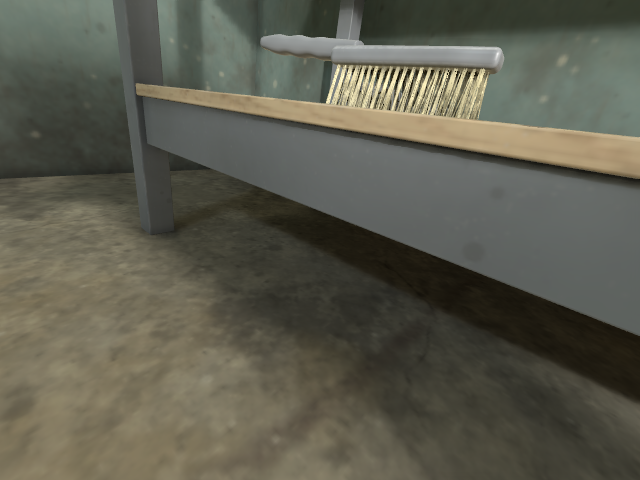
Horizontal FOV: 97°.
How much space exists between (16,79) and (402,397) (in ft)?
3.292

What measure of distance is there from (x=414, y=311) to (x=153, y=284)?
0.364 meters

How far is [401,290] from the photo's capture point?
0.456 meters

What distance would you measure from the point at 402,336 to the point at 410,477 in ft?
0.518

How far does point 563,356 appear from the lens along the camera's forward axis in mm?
361

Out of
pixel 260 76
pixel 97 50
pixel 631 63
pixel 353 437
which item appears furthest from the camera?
pixel 260 76

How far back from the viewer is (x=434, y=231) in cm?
18.9

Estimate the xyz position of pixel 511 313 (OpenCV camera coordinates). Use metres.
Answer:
(0.294, 0.113, 0.437)

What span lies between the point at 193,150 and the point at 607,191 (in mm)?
391

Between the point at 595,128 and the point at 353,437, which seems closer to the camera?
the point at 353,437

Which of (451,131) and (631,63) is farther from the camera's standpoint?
(631,63)

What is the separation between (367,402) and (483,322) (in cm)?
23.8

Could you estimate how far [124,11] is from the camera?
0.385 meters

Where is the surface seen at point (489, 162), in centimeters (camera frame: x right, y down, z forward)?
(9.5, -4.4, 16.0)

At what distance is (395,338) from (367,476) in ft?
0.529

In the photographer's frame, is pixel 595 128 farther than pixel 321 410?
Yes

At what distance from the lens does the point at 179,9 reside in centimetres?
83.4

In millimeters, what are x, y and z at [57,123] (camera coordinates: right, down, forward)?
(-669, -297, 725)

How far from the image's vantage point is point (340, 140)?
0.723ft

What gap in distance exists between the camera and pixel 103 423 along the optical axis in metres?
0.219

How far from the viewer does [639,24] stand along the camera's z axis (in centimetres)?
47.5

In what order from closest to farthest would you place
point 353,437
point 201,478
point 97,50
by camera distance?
point 201,478 → point 353,437 → point 97,50

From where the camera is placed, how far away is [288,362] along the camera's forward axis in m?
0.295
